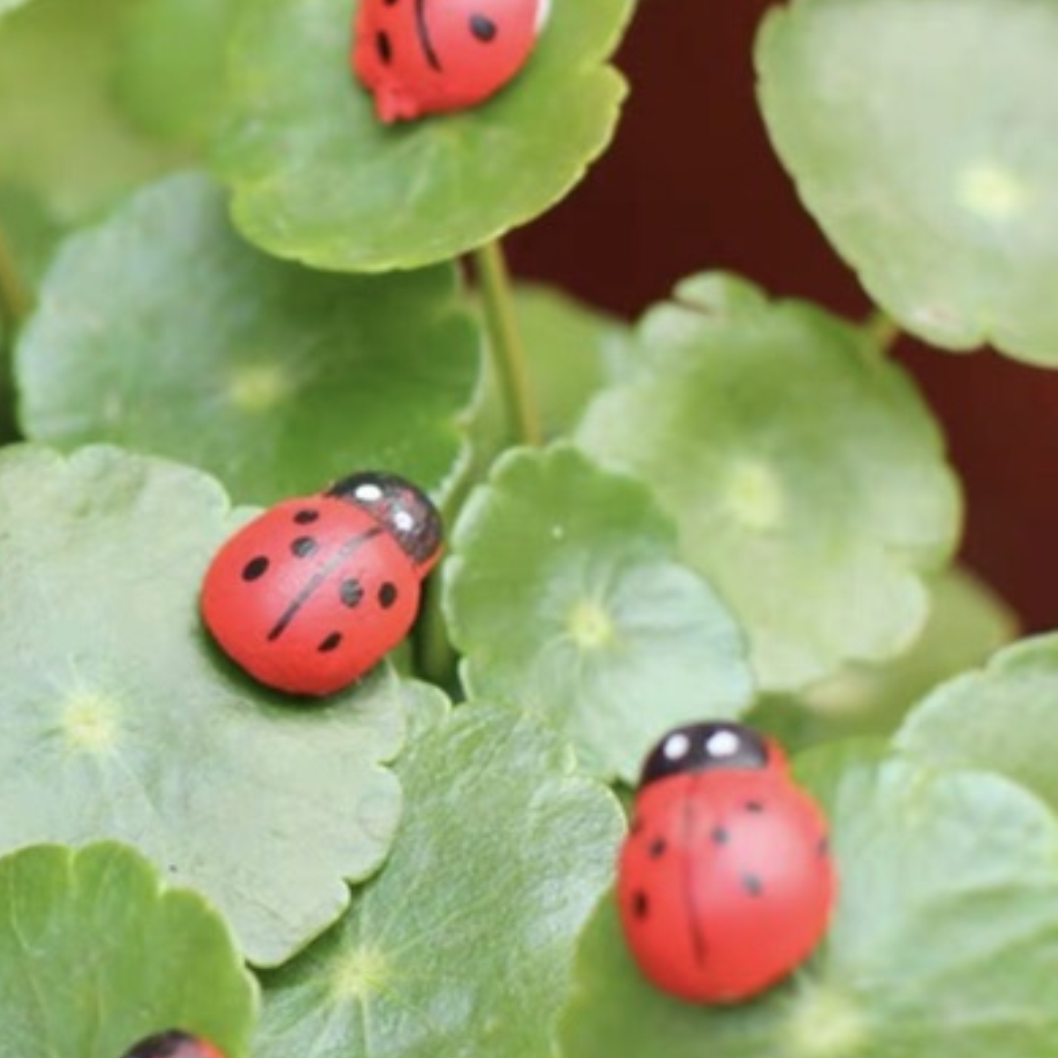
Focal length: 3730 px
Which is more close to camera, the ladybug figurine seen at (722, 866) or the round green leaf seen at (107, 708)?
the ladybug figurine
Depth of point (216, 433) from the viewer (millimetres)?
214 mm
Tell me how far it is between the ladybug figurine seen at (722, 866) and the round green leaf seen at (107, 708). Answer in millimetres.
38 mm
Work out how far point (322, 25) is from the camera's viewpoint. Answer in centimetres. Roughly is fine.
21 cm
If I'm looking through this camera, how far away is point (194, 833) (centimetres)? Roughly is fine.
18 cm
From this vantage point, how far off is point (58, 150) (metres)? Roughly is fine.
0.26 m
